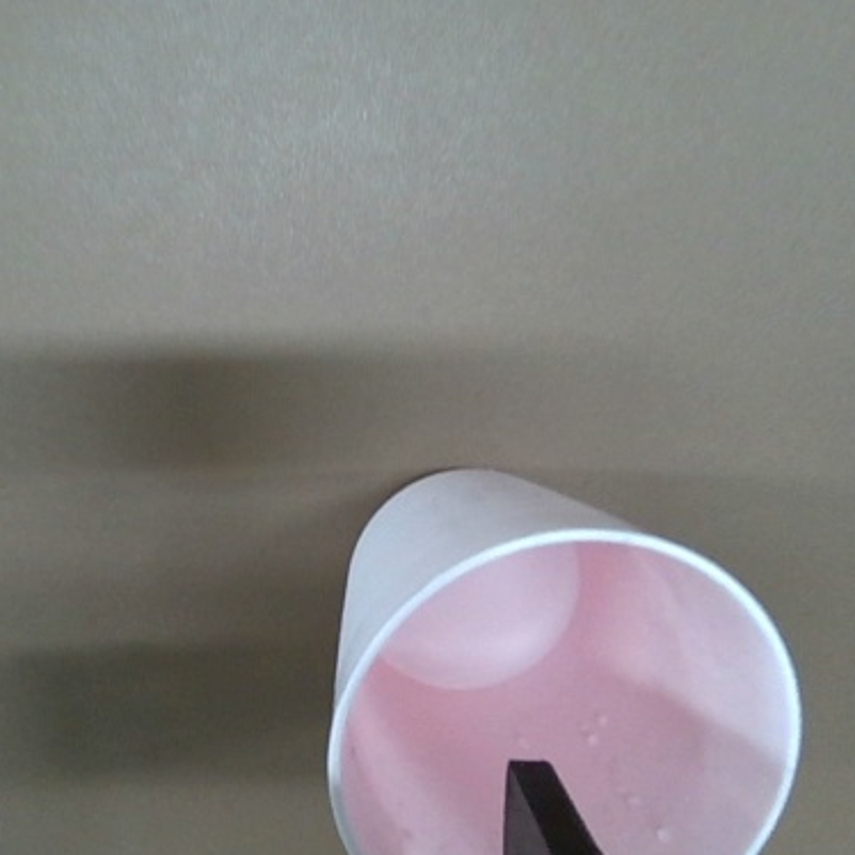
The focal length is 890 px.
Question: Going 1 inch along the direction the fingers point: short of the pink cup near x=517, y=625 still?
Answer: yes

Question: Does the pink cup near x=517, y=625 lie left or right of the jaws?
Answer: right

